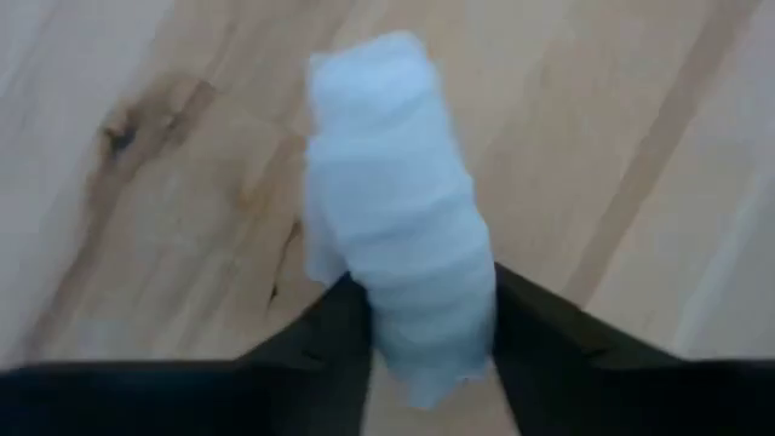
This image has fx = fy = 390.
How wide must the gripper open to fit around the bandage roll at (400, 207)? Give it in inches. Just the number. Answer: 1.6
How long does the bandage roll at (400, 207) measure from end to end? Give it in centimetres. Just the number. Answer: 7.8
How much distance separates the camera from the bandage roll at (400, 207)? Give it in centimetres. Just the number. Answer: 7.6
